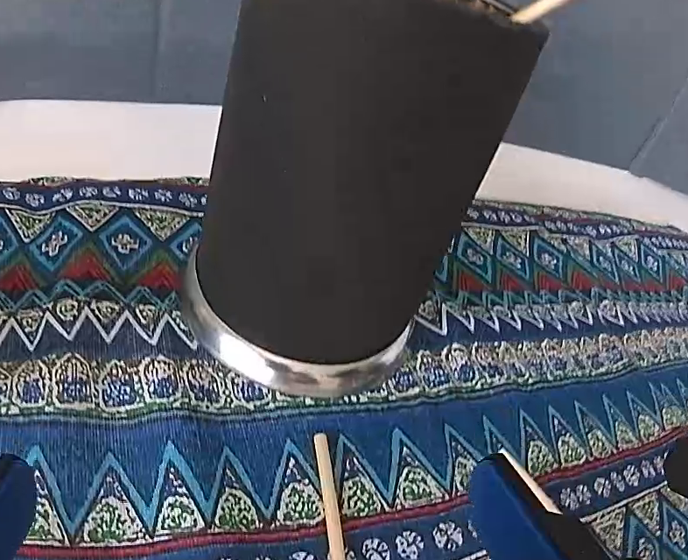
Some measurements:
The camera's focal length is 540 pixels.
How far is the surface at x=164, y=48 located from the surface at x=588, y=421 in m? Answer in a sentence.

The Euclidean distance from the surface at x=164, y=48 to the surface at x=588, y=421 measures 0.356 meters.

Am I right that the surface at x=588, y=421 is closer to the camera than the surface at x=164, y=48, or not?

Yes

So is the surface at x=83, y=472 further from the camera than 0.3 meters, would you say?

No

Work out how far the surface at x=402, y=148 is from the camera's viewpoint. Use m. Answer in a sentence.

Looking through the camera, the surface at x=402, y=148 is about 0.162 meters away.

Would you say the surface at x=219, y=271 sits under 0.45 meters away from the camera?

Yes

